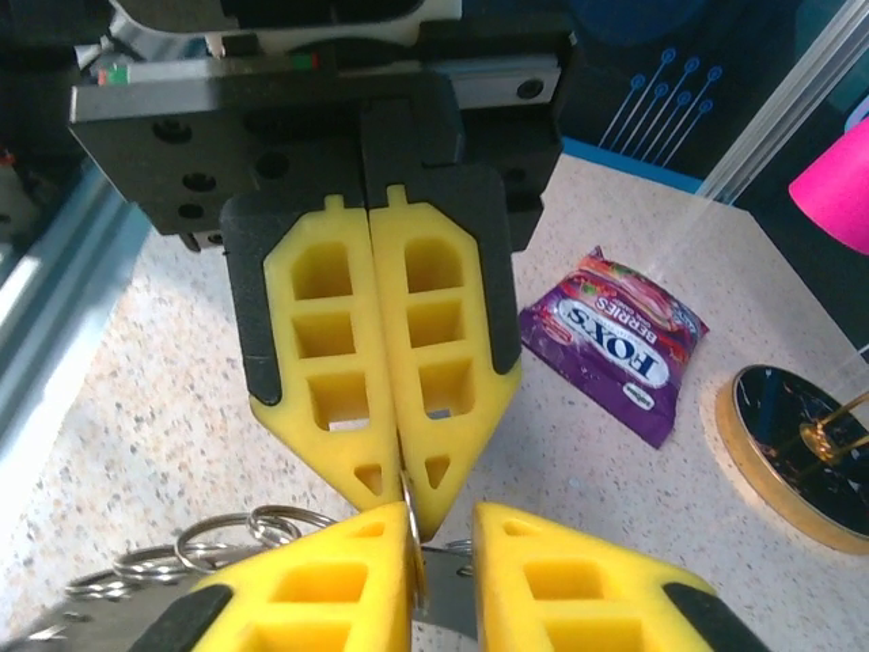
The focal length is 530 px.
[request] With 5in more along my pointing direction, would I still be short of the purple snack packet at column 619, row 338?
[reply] yes
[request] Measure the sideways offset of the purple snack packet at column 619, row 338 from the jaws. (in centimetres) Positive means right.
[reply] +13.6
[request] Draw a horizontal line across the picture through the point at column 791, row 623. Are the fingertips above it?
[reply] yes
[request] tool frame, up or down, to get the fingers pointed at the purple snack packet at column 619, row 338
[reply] down
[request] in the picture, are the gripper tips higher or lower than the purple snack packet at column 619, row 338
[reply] lower
